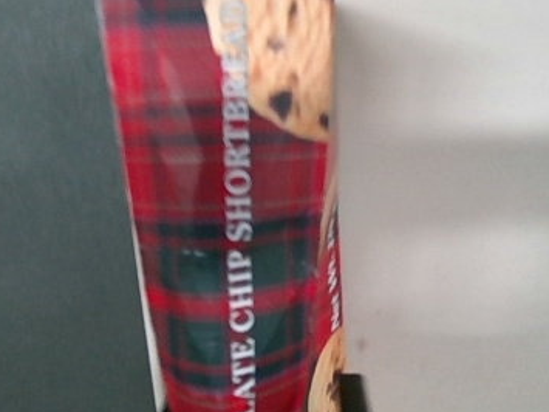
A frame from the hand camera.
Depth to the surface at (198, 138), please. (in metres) around 0.097 m
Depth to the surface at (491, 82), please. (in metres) around 0.186 m
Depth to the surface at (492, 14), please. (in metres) around 0.182 m
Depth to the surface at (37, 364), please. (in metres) around 0.208 m
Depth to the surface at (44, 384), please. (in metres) around 0.209 m
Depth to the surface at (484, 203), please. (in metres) around 0.193 m
